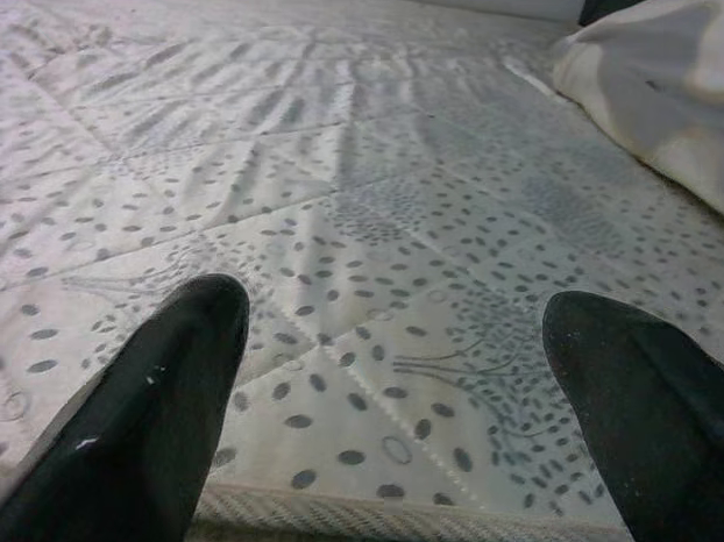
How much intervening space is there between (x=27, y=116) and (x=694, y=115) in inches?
20.61

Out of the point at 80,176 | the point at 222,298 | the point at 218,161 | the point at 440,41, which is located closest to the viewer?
the point at 222,298

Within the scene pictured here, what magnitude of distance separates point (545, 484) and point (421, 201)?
0.661 feet

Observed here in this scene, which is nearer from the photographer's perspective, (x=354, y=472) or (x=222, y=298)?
(x=222, y=298)

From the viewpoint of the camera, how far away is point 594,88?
21.89 inches

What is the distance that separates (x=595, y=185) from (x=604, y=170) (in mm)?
47

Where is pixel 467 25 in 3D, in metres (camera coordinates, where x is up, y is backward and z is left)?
(0.538, -1.029, -0.230)

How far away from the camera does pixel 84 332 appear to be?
0.193 m

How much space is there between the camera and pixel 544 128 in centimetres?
51.9

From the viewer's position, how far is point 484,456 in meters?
0.171

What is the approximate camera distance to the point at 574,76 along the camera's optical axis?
1.983 ft

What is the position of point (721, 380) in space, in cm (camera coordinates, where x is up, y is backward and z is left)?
(-1.5, -6.3, -4.9)

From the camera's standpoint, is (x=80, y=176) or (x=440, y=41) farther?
(x=440, y=41)

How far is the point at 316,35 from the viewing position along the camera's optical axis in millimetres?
726

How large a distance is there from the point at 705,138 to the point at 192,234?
1.283 ft

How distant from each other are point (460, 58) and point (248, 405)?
0.721m

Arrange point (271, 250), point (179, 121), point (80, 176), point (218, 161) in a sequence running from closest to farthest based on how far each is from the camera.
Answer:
point (271, 250), point (80, 176), point (218, 161), point (179, 121)

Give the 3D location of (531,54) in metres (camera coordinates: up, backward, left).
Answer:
(0.403, -0.873, -0.315)

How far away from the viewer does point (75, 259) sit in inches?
8.99

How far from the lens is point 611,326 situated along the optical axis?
0.080 m

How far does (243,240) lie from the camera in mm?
259

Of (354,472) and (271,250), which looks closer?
(354,472)

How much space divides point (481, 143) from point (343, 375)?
321 millimetres
